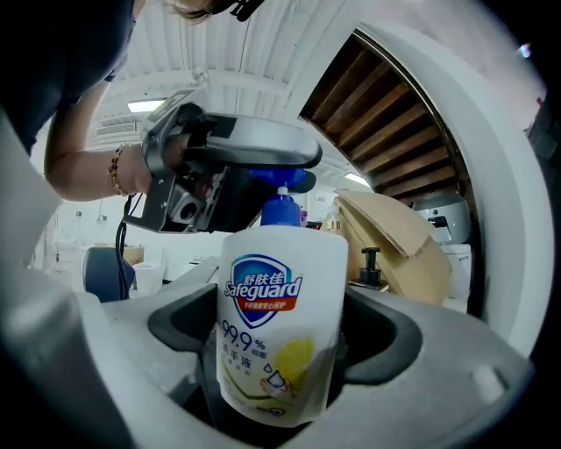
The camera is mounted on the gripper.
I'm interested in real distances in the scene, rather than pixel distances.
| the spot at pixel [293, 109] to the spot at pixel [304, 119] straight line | 0.9 feet |
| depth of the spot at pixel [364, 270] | 0.8 feet |
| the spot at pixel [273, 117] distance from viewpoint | 5.9 feet |
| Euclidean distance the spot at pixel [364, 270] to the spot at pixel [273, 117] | 7.7 feet |
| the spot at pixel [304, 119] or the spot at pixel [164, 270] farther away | the spot at pixel [164, 270] |
